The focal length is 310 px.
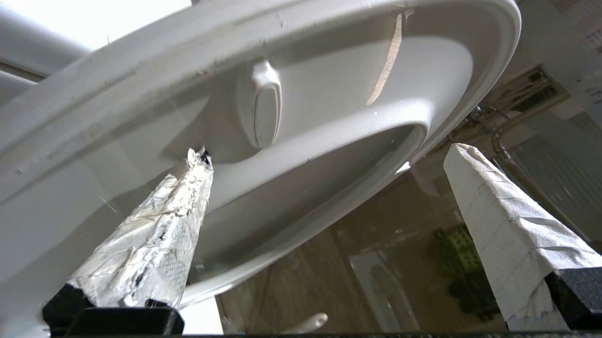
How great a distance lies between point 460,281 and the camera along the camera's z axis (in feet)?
4.802
